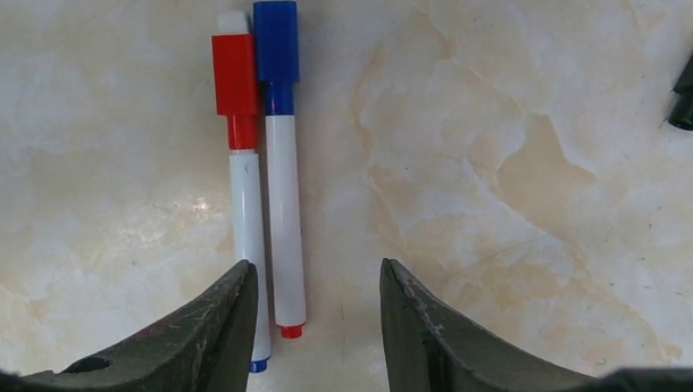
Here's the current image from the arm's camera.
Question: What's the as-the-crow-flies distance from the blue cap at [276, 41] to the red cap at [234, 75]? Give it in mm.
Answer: It's about 16 mm.

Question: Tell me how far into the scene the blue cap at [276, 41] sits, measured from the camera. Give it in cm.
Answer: Roughly 14.1 cm.

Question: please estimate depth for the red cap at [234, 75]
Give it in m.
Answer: It's about 0.142 m away.

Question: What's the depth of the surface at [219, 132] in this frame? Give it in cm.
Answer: 15.7 cm or so.

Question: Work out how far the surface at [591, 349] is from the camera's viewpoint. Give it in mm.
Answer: That's 173 mm.

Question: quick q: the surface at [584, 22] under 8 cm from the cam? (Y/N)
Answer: N

